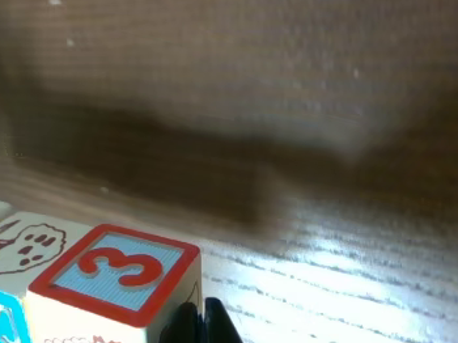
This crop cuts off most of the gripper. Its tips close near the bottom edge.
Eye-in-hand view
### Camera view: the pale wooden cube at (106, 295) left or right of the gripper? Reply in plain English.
Relative to the gripper, the pale wooden cube at (106, 295) is on the left.

